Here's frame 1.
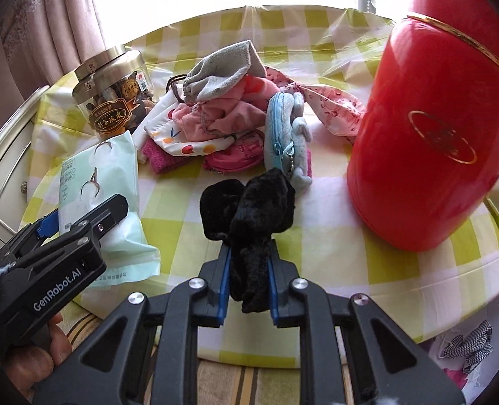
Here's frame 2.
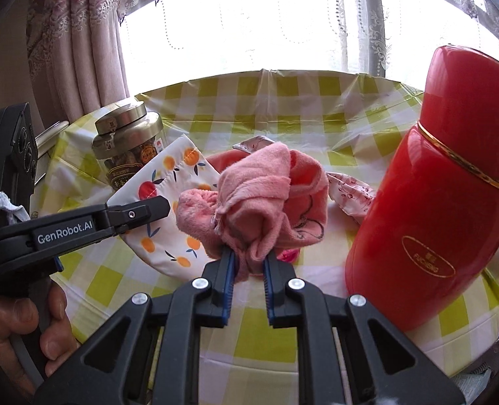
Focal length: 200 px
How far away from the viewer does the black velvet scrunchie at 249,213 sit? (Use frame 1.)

4.3 inches

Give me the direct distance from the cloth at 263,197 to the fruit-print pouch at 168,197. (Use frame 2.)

4.1 inches

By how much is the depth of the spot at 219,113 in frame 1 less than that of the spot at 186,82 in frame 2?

11.9 inches

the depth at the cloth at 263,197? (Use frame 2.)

4.4 inches

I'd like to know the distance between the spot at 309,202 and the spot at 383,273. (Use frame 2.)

3.2 inches

